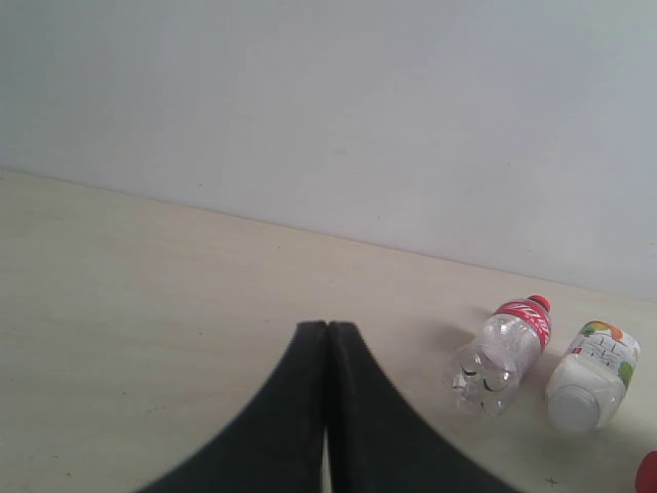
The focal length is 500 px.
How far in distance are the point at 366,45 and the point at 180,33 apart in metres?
0.220

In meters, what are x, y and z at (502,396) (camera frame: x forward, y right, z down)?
(0.458, 0.158, 0.156)

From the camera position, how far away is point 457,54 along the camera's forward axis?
62.6 centimetres

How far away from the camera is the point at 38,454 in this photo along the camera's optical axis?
31.6 centimetres

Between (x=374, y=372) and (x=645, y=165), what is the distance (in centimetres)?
77.0

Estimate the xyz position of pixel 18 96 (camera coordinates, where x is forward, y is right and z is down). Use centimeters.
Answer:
(61.1, -36.8, -15.3)

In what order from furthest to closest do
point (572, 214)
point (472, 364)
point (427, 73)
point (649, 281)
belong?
point (649, 281) > point (572, 214) > point (427, 73) > point (472, 364)

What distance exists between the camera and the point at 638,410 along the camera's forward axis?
0.539 meters

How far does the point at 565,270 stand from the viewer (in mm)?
792

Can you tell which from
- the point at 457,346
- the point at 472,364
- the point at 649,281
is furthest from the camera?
the point at 649,281

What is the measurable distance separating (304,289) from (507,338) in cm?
22.1

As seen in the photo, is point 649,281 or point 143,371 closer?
point 143,371

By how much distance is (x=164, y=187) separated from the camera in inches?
26.70

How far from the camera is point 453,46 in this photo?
0.621 metres

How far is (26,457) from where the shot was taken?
312 mm

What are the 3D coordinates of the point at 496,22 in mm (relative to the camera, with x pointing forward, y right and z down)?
(611, 203, -241)

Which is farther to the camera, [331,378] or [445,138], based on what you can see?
[445,138]

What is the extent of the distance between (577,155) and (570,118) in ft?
0.188

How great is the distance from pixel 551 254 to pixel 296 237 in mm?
395

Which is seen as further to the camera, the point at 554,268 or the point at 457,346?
the point at 554,268

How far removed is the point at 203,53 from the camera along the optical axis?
60.4 cm

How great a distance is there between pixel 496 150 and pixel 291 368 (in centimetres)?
65.4

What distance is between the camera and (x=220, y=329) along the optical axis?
0.471 m
